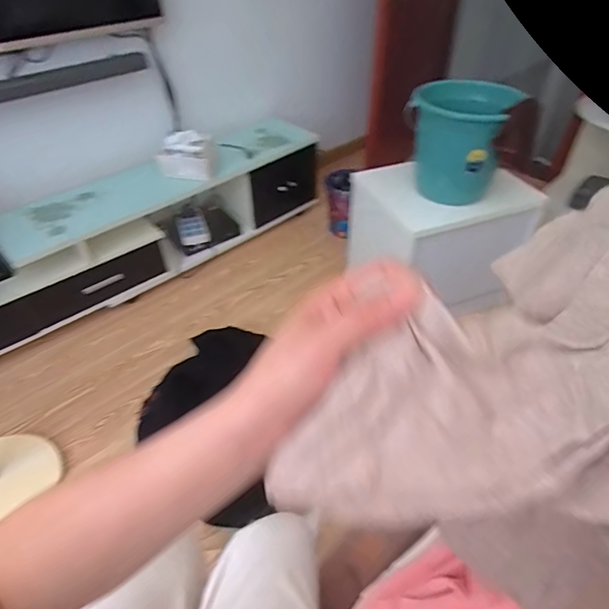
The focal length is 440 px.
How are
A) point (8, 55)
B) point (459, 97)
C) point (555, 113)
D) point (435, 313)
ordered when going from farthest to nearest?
point (555, 113) → point (459, 97) → point (8, 55) → point (435, 313)

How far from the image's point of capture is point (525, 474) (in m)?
0.18

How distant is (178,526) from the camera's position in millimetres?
270

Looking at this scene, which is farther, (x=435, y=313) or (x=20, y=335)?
(x=20, y=335)

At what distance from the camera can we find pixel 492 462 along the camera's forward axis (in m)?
0.19

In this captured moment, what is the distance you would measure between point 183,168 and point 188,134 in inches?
5.83

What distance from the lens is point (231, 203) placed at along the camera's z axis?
1.88 m

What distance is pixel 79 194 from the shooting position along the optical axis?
57.02 inches

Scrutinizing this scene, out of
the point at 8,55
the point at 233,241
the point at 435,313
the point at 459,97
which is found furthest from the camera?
the point at 233,241

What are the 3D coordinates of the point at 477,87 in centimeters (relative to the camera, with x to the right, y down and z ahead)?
(52.5, -65.7, 131.7)

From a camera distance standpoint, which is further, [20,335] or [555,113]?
[555,113]

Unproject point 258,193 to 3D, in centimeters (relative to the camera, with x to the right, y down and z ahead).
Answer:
(-20.1, -49.1, 191.7)

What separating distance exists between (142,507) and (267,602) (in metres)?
0.34

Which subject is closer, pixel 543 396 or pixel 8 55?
pixel 543 396

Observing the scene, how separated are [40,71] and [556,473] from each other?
1582 millimetres

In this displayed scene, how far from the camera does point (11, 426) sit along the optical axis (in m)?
1.26

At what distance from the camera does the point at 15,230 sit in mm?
1268

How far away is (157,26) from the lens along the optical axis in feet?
5.09

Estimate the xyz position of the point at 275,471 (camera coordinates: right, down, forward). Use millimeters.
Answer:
(-16, 91, 237)

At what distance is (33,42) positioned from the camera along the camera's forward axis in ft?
3.89

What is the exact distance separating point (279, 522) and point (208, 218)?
1530 mm

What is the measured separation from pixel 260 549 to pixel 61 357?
1.12 m

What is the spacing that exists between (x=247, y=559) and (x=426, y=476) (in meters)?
0.45
